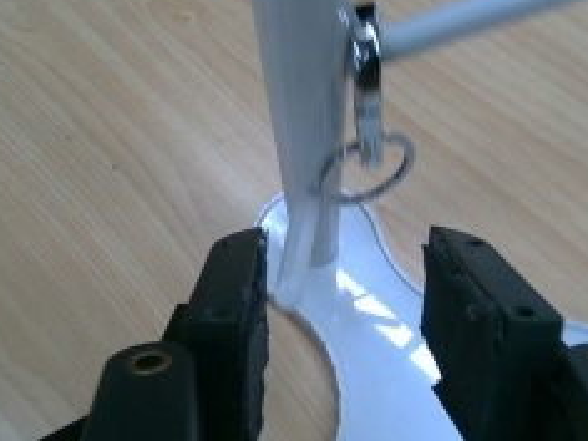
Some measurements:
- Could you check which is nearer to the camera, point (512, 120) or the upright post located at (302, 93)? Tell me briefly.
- The upright post located at (302, 93).
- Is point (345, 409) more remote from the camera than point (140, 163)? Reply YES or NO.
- NO
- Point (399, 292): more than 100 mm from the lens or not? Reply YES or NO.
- YES
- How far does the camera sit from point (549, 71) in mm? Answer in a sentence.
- Its depth is about 280 mm.
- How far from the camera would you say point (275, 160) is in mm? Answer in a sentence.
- It's about 270 mm away.
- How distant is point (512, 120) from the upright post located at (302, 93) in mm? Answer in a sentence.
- I'd say 182 mm.
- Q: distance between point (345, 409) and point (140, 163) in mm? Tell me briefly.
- About 156 mm.
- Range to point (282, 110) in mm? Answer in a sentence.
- It's 133 mm away.
